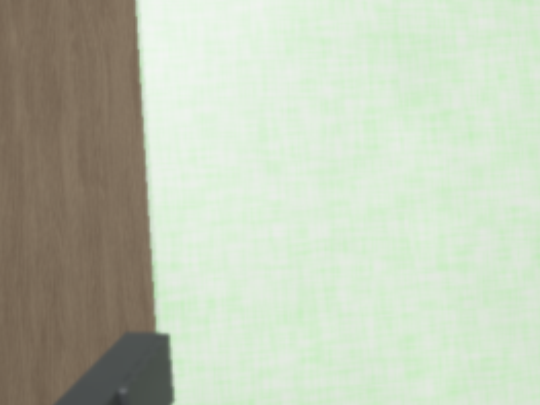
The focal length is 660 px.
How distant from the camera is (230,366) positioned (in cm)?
24.4

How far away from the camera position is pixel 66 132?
41.53 inches

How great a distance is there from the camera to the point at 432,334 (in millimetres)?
241

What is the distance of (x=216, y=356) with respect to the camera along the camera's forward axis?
0.802ft

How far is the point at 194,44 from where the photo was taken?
0.250 meters

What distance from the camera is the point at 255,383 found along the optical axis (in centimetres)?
24.3

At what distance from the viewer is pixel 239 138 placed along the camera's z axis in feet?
0.812

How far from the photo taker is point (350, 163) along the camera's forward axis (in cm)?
24.5
